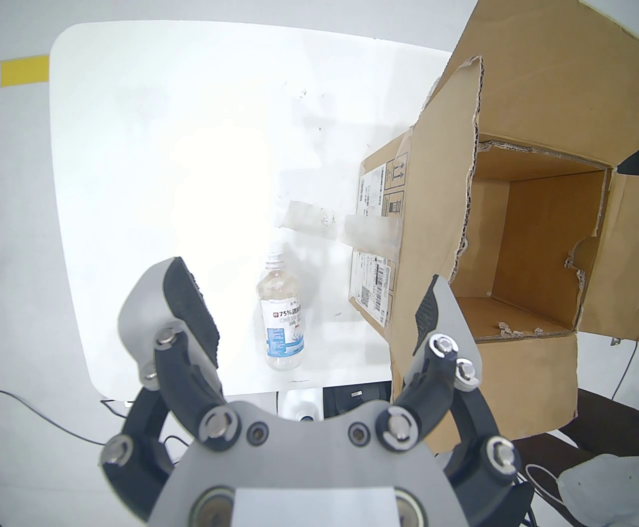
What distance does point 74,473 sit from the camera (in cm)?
101.5

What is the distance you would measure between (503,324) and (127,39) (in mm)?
669

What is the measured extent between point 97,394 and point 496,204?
1.560 m

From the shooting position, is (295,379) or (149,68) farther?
(295,379)

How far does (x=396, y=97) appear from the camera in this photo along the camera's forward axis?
36.9 cm

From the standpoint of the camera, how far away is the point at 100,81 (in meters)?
0.304

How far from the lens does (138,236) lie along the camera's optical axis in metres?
0.355

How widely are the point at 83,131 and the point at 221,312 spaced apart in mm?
333

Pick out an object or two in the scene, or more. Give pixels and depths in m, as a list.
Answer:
- box [523,225]: 0.404 m

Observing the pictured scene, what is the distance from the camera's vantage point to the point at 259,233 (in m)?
0.382

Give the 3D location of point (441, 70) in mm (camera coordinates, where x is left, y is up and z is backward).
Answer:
(-214, 323, -369)

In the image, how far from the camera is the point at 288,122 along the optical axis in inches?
14.00

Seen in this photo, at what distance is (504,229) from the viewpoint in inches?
17.37

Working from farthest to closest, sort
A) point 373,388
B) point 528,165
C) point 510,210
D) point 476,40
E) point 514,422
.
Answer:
point 373,388
point 510,210
point 528,165
point 514,422
point 476,40

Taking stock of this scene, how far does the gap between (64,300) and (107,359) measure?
0.819 metres

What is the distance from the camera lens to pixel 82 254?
1.137ft

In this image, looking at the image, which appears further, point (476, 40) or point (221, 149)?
point (221, 149)

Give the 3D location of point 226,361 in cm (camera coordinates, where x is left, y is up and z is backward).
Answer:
(14.9, -16.8, -41.5)
